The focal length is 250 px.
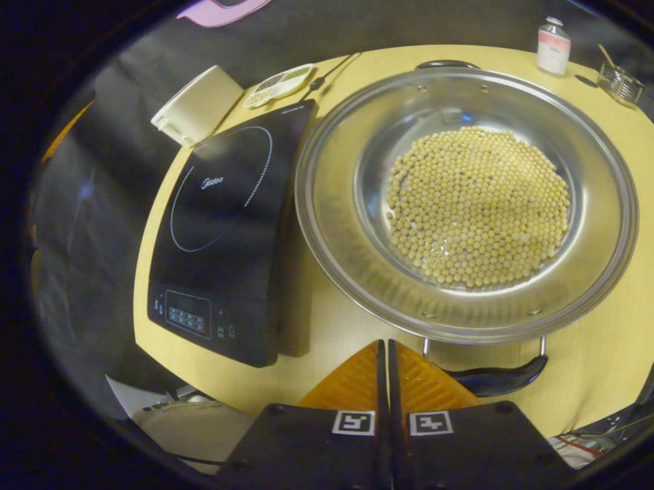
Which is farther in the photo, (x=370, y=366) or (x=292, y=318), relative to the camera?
(x=292, y=318)

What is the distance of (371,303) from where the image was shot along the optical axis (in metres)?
0.141

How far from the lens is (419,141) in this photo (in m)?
0.216

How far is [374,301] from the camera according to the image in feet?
0.462

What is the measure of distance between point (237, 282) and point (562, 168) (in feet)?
1.098

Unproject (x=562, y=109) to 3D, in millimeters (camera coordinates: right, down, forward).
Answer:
(203, -153, 103)

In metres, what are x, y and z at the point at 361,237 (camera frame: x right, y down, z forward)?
(0.028, -0.007, 0.191)

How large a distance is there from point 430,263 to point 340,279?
0.265 feet

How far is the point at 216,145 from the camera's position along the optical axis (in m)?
0.311

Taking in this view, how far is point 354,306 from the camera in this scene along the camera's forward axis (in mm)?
207

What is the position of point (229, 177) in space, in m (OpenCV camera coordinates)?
(-0.120, -0.089, 0.261)

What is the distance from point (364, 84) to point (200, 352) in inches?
21.21

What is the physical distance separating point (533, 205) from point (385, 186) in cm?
14.4

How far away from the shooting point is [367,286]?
0.498 ft

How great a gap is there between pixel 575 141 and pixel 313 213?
0.836ft

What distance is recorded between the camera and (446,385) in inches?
3.06

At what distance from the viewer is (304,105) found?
270mm

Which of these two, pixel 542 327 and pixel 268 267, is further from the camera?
pixel 268 267

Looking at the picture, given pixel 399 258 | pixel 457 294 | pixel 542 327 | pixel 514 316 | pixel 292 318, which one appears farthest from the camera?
pixel 292 318

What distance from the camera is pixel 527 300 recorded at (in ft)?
0.399

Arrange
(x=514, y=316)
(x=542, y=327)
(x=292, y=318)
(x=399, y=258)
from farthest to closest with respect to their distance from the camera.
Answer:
(x=292, y=318) > (x=399, y=258) > (x=514, y=316) > (x=542, y=327)

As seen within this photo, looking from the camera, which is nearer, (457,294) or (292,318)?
(457,294)

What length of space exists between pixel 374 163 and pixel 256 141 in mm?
160
